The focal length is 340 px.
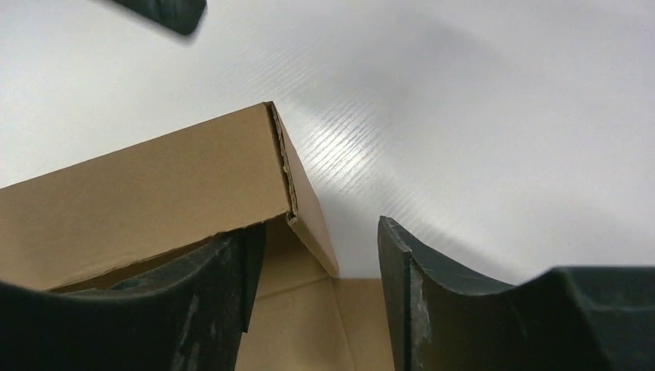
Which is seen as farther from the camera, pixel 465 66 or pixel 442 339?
pixel 465 66

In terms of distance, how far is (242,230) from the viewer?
0.121 meters

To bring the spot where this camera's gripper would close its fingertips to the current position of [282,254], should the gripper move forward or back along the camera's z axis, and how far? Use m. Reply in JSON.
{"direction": "forward", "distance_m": 0.049}

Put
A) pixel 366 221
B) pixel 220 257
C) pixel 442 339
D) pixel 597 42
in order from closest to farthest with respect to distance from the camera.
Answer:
pixel 442 339 < pixel 220 257 < pixel 366 221 < pixel 597 42

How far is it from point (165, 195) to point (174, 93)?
0.559ft

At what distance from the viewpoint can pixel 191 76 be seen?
26.2cm

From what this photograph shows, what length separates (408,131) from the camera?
22.2 cm

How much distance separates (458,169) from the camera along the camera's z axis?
207mm

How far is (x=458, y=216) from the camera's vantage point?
0.642 feet

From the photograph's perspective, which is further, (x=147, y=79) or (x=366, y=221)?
(x=147, y=79)

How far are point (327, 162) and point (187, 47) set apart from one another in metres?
0.164

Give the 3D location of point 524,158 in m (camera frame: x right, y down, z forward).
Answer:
(0.118, -0.015, 0.206)

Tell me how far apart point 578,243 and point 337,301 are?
0.446ft

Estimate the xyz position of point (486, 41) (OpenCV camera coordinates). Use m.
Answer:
(0.113, -0.106, 0.247)

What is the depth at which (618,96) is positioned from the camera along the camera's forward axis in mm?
217

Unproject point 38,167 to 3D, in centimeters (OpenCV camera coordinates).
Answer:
(-21.8, -1.2, 24.5)

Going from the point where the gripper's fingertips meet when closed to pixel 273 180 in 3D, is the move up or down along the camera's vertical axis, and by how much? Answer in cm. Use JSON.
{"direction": "up", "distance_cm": 2.0}

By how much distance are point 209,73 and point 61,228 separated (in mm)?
177

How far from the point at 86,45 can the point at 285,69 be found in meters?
0.188

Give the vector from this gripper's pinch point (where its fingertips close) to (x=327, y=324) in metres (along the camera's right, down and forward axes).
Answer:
(0.003, 0.057, 0.031)

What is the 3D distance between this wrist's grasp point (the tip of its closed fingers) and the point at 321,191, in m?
0.064

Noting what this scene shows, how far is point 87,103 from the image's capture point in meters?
0.263

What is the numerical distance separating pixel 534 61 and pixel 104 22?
0.360 metres

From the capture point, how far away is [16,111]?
0.879 ft

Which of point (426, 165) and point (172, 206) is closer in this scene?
point (172, 206)

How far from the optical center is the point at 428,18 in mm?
260

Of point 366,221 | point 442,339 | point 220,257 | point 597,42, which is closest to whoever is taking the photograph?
point 442,339
